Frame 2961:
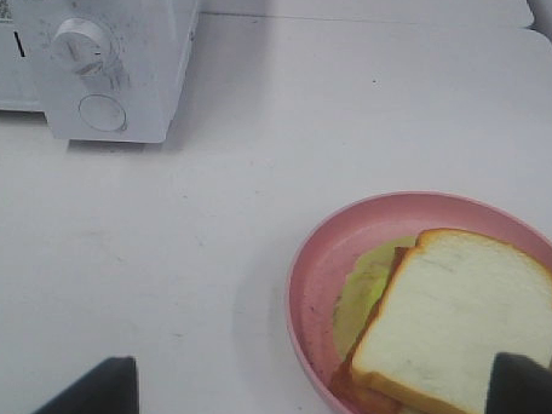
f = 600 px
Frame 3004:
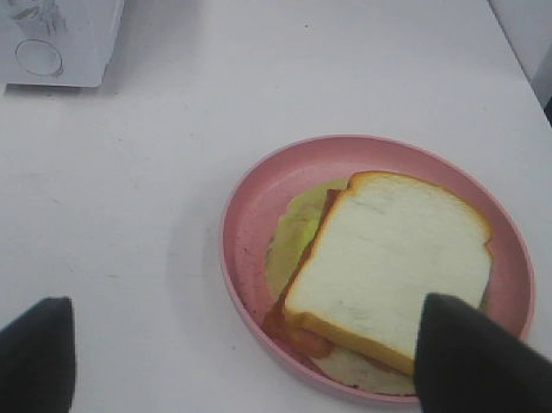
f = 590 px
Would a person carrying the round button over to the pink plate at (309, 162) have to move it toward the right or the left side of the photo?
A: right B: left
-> A: right
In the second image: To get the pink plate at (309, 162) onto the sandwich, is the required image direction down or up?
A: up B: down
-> B: down
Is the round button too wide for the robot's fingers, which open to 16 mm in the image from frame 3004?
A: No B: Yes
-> B: Yes
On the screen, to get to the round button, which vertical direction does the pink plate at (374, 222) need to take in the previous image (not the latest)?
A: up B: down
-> A: up
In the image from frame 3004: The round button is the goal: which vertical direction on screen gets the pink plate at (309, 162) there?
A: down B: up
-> B: up
